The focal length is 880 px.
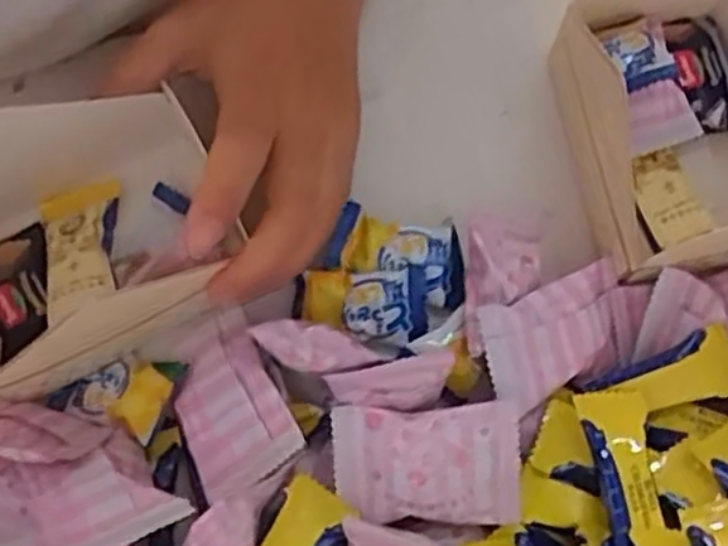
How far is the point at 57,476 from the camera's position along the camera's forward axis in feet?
0.993

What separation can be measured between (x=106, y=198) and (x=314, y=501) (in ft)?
0.496

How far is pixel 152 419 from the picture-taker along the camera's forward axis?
32.6 centimetres

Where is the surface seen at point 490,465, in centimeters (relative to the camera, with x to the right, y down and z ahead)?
(4.4, 6.8, 30.6)

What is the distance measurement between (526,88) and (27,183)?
21.1 centimetres

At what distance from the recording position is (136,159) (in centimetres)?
36.1

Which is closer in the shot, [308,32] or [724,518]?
[724,518]

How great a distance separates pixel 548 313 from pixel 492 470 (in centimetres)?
6.0

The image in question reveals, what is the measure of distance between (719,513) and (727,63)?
17.9cm

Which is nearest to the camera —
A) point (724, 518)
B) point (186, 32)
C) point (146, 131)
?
point (724, 518)

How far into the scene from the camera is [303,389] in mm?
342

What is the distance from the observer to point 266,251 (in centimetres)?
30.7

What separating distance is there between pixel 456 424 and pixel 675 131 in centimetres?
14.4

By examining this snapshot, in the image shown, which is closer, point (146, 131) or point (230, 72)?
point (230, 72)

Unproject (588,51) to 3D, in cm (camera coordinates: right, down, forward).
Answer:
(7.8, -7.7, 30.4)

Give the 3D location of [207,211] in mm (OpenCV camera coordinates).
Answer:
(-48, -19, 271)

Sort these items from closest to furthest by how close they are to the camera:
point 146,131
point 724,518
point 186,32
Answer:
point 724,518 < point 186,32 < point 146,131

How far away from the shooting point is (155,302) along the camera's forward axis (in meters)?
0.313

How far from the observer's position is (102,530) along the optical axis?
28.8 centimetres

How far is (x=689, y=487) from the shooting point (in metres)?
0.302

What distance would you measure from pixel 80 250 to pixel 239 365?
73mm

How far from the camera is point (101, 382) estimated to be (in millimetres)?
334

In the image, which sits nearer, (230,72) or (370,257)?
(230,72)
